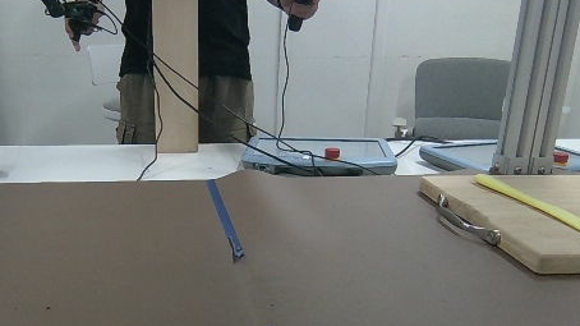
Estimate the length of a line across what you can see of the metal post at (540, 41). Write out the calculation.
True size: about 7.1 cm
Endpoints: (515, 37), (574, 48)
Apparent size = sqrt((574 - 515)^2 + (48 - 37)^2) = 60 px
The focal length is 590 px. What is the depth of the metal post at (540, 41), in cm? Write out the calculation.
Distance = focal length * true size / apparent size = 590 * 7.1 / 60 = 69.8 cm
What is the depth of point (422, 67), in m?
2.474
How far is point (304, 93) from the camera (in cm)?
263.9
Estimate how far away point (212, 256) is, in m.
0.501
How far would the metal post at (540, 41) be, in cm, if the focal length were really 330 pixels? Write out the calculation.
Distance = focal length * true size / apparent size = 330 * 7.1 / 60 = 39.0 cm
